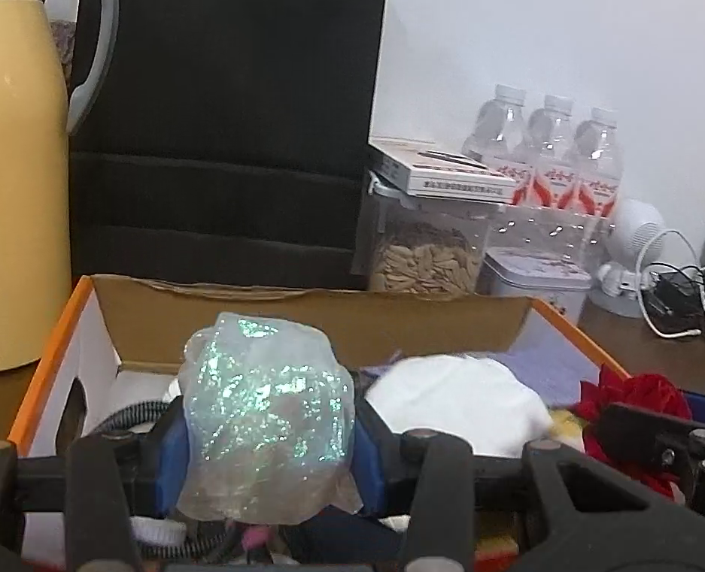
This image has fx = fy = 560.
Is the spot at pixel [287, 349] further away from the camera than the spot at pixel [55, 194]? Yes or no?

no

Report the point-to-point distance between the spot at pixel [322, 428] and the spot at pixel [424, 116]. Use a full sentence.

The direct distance between the spot at pixel [322, 428] and the spot at pixel [424, 116] works out to 49.0 centimetres.

Of the spot at pixel [322, 428] and the spot at pixel [8, 129], which one is farther from the camera? Use a full sentence.

Of the pair the spot at pixel [8, 129] and the spot at pixel [322, 428], the one farther out is the spot at pixel [8, 129].

camera to the spot at pixel [153, 267] distance pls
Use a full sentence.

The distance between the camera and the spot at pixel [153, 267] comes out to 46.0 centimetres.

Estimate the distance between the camera and the spot at pixel [548, 104]. Use a full sentence.

The spot at pixel [548, 104] has a depth from the camera of 55.6 centimetres.

